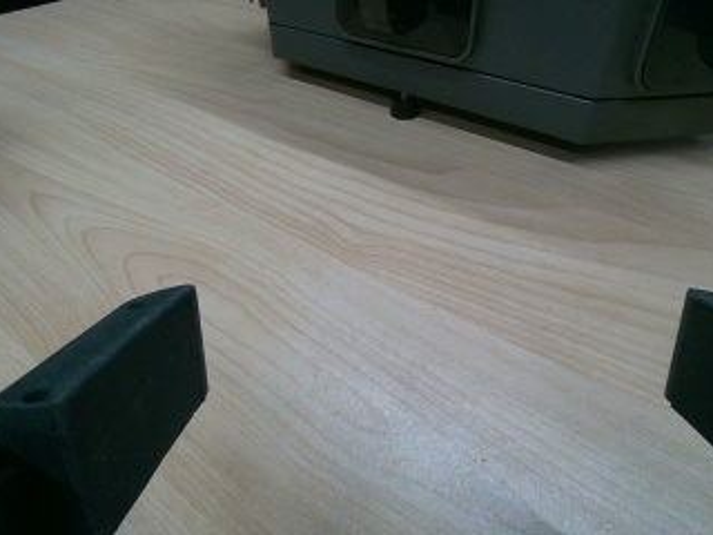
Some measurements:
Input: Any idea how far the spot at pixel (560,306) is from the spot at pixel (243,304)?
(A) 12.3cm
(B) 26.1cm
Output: (A)
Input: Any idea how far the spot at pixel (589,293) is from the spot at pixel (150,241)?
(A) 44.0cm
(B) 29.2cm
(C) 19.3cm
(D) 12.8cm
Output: (C)
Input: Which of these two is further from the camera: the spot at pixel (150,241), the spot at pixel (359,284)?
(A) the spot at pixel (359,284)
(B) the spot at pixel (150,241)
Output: (B)
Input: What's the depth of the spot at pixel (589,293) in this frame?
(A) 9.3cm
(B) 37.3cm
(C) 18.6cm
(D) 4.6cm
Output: (C)
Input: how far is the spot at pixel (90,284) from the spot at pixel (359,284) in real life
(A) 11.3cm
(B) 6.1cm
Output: (A)
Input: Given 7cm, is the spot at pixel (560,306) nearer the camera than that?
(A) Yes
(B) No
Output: (B)
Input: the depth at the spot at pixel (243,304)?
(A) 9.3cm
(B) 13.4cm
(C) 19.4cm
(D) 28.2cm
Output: (C)
